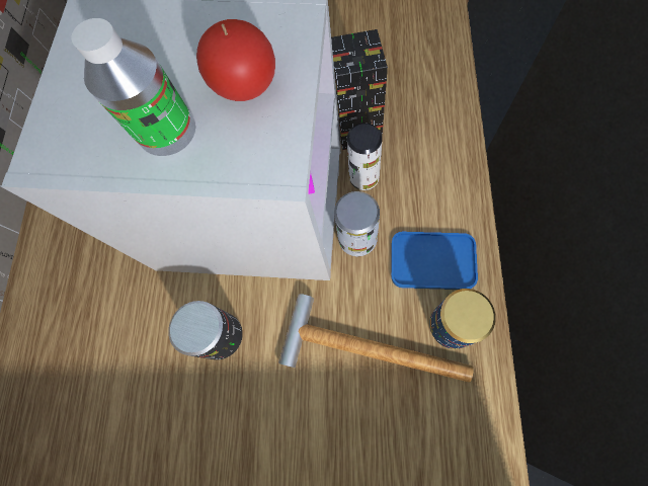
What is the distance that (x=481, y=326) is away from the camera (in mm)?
556

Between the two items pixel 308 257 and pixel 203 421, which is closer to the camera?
pixel 308 257

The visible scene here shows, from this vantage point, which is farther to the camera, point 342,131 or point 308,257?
point 342,131

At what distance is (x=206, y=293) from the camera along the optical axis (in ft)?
2.360

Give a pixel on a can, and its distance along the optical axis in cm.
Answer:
(463, 319), 56.1 cm

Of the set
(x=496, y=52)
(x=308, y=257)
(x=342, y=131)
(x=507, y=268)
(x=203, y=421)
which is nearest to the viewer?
(x=308, y=257)

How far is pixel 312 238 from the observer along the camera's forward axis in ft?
1.652

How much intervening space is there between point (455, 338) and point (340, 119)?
382 millimetres

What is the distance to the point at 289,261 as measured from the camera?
613mm

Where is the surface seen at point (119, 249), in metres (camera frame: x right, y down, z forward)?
(-0.286, 0.009, 0.625)

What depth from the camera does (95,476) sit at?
647 millimetres

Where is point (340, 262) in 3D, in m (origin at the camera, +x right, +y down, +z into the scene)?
(0.029, 0.033, 0.715)

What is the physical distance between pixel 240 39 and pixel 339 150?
39.4 cm

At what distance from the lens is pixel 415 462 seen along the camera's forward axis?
611mm

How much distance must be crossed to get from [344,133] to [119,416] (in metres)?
0.570

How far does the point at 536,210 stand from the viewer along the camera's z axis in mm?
1088

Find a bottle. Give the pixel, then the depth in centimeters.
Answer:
(134, 88), 34.7 centimeters

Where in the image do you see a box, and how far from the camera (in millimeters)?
[359,80], 608 millimeters

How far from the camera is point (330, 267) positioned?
70.8cm

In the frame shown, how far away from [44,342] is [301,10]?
2.102ft
